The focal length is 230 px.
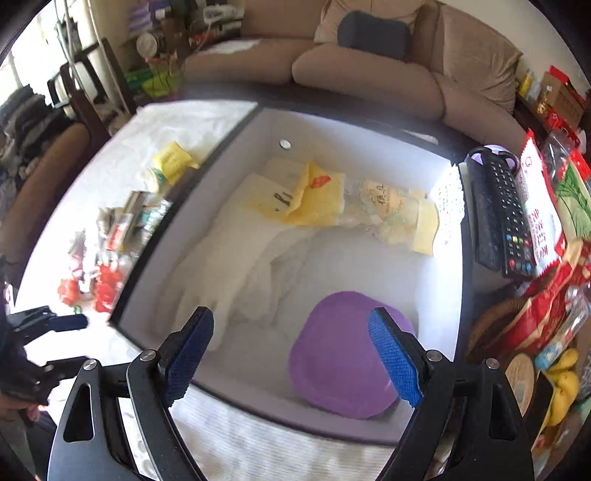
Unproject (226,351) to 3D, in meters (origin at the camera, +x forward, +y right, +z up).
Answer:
(0.189, -0.059, -0.098)

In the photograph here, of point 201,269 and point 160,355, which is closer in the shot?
point 160,355

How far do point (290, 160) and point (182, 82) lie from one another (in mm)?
1249

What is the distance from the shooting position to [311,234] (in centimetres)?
20.7

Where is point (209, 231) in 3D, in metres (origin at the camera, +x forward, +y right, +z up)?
(0.193, -0.071, 0.012)

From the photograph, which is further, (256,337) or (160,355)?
(256,337)

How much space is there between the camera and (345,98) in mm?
753

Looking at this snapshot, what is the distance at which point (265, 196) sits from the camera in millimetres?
215

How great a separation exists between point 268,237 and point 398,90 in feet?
2.809

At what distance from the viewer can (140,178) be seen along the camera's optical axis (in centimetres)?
31.7

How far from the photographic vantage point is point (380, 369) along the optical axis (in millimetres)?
167

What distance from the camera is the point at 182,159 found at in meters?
0.300

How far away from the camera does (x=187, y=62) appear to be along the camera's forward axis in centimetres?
80.1

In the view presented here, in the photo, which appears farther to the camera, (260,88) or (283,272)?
(260,88)

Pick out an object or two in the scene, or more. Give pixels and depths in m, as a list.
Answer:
- purple lid (343, 362): 0.172 m

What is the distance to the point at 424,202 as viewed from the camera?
0.756ft

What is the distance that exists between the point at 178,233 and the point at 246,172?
4.34 inches

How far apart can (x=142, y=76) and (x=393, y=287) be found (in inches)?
71.28
